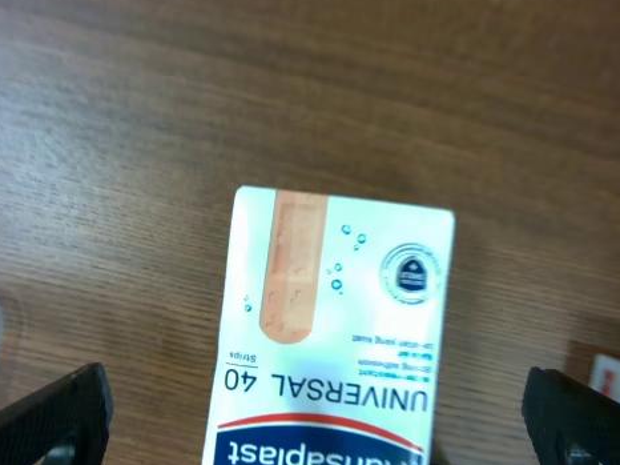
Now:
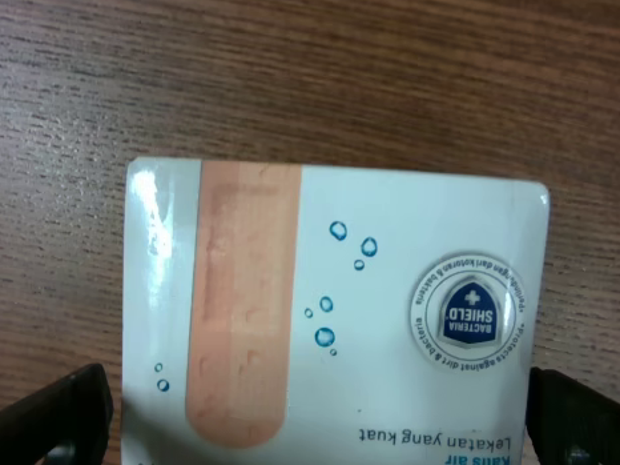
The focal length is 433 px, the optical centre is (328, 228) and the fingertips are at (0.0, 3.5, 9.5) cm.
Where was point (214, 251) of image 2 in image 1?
[281, 237]
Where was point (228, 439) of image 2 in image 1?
[281, 338]
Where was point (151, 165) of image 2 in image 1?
[250, 191]
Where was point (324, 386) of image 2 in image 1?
[335, 310]
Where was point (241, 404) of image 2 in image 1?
[290, 319]
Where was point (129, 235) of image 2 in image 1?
[235, 227]
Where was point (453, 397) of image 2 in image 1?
[402, 319]
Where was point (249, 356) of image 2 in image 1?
[296, 293]
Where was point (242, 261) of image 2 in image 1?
[295, 243]
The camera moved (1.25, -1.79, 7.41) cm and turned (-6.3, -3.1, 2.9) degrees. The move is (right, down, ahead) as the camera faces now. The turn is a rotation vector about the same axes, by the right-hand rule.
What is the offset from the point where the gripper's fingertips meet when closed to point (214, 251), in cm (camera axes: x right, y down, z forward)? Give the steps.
In image 1: (281, 237)
Lens distortion: small
Without the rotation = (281, 237) rotated by (6.3, 3.1, -2.9) degrees = (304, 191)
Disparity in x = 304 − 214 = 90 px
Pixels from centre = 304 − 328 = -24 px
Depth = (focal length × move right − pixels from centre × move ahead) ÷ disparity = (433 × 1.25 − (-24) × 7.41) ÷ 90 = (541.25 − (-177.84)) ÷ 90 = 719.09 ÷ 90 = 8.0 cm
Right of the camera = (x − centre x) × depth ÷ focal length = (214 − 328) × 8.0 ÷ 433 = -2.1 cm
Down from the camera = (y − centre y) × depth ÷ focal length = (251 − 228) × 8.0 ÷ 433 = 0.4 cm
Offset = (right, down, depth) − fingertips = (-2.1, 0.4, 8.0) − (0.0, 3.5, 9.5) = (-2.1, -3.1, -1.5) cm
Between the fingers? no
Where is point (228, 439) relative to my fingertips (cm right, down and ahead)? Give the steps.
In image 1: (281, 338)
Lens distortion: small
Without the rotation = (281, 338) rotated by (6.3, 3.1, -2.9) degrees = (310, 290)
Disparity in y = 290 − 439 = -149 px
Pixels from centre = 290 − 228 = 62 px
Depth = (focal length × move down − pixels from centre × move ahead) ÷ disparity = (433 × (-1.79) − 62 × 7.41) ÷ (-149) = (-775.07 − 459.42) ÷ (-149) = -1234.49 ÷ (-149) = 8.3 cm
Right of the camera = (x − centre x) × depth ÷ focal length = (228 − 328) × 8.3 ÷ 433 = -1.9 cm
Down from the camera = (y − centre y) × depth ÷ focal length = (439 − 228) × 8.3 ÷ 433 = 4.0 cm
Offset = (right, down, depth) − fingertips = (-1.9, 4.0, 8.3) − (0.0, 3.5, 9.5) = (-1.9, 0.5, -1.2) cm
Between the fingers? yes
